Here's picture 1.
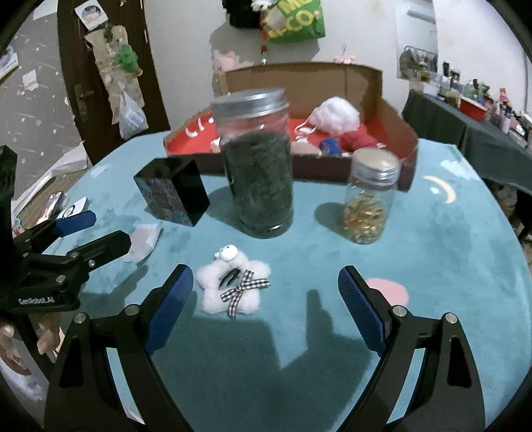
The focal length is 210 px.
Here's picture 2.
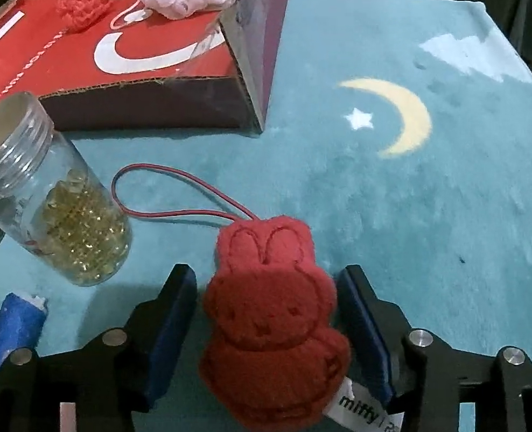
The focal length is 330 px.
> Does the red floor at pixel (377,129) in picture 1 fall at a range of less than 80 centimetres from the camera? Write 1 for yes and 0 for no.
1
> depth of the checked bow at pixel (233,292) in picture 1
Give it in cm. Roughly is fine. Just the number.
14
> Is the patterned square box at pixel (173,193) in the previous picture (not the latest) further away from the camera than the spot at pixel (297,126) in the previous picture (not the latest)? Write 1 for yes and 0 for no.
0
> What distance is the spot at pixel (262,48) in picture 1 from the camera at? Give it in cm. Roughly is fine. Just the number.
96
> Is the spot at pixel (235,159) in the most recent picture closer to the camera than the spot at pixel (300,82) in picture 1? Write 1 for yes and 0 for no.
1
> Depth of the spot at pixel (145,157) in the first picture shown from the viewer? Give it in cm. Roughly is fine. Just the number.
41
